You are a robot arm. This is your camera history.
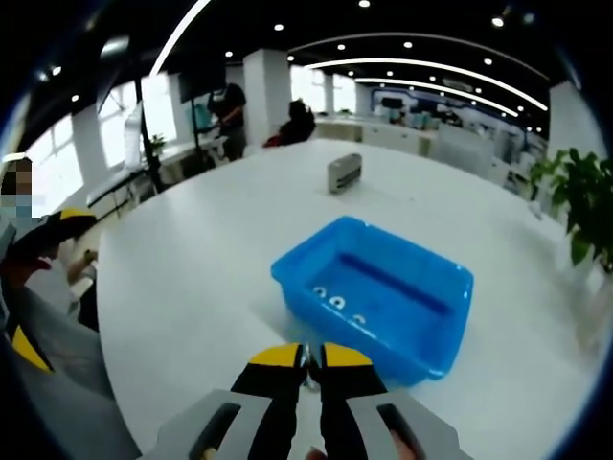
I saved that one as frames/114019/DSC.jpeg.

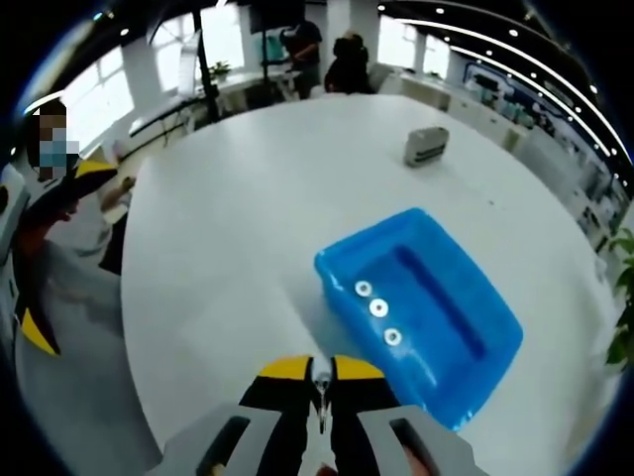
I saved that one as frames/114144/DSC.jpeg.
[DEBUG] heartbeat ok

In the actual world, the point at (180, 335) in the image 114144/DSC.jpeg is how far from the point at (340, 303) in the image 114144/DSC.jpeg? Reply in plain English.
Approximately 6.3 inches.

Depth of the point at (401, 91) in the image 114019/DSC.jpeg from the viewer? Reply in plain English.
I'd estimate 144.6 inches.

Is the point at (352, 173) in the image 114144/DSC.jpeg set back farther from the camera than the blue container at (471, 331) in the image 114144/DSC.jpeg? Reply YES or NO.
YES.

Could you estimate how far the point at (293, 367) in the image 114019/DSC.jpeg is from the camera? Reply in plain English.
About 2.9 inches.

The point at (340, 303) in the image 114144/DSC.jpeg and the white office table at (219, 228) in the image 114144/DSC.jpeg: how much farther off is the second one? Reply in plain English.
3.7 inches, approximately.

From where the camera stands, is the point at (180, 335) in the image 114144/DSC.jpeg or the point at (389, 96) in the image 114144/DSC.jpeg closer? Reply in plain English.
The point at (180, 335) in the image 114144/DSC.jpeg is the nearer one.

